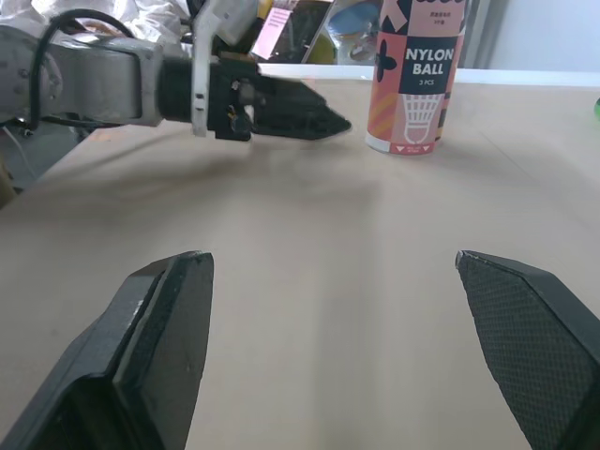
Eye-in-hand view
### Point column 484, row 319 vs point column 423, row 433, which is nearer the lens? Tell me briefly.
The closer one is point column 484, row 319.

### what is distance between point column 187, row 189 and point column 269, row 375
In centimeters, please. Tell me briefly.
roughly 16.1 cm

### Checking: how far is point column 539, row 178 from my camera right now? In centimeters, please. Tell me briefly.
Somewhere near 29.4 cm.

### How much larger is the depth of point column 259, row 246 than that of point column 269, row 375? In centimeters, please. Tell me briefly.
Approximately 6.6 cm.

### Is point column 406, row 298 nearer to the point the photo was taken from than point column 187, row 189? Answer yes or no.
yes

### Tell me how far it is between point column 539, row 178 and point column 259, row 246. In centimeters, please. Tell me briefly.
Somewhere around 23.8 cm.

